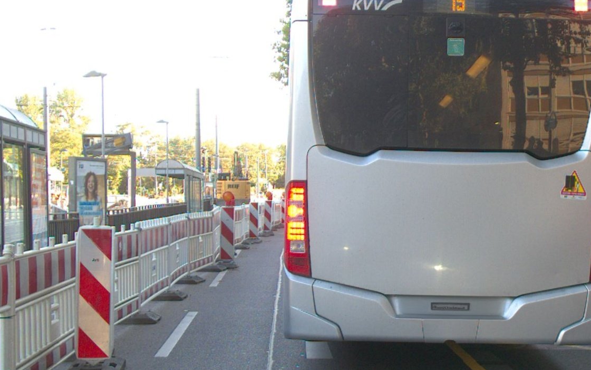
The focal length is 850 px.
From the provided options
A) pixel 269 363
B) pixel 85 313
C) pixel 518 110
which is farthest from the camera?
pixel 269 363

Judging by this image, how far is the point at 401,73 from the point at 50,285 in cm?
316

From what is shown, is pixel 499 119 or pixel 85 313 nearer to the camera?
pixel 499 119

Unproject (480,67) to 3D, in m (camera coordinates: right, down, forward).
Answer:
(1.36, -0.83, 6.19)

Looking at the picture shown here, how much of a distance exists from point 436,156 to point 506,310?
3.98 ft

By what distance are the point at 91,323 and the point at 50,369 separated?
0.46m

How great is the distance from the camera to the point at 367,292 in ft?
20.4

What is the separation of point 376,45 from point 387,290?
1715mm

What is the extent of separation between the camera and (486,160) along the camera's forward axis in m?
6.17

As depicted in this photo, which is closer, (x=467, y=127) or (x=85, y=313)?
(x=467, y=127)

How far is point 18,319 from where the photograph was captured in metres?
5.91

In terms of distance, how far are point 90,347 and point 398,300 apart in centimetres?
259

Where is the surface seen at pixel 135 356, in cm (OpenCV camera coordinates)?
(-142, 146, 777)

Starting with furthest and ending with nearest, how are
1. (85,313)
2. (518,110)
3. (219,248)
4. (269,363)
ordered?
(219,248) → (269,363) → (85,313) → (518,110)

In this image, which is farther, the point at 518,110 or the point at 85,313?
the point at 85,313

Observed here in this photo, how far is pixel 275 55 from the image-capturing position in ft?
143

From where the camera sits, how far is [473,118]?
618cm

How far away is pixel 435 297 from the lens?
245 inches

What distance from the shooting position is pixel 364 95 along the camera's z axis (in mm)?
6272

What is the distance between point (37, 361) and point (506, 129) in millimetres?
3807

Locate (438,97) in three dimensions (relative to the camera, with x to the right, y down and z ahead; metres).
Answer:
(1.06, -0.62, 6.23)

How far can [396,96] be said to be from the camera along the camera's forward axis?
6237mm

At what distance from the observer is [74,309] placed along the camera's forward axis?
24.2 feet
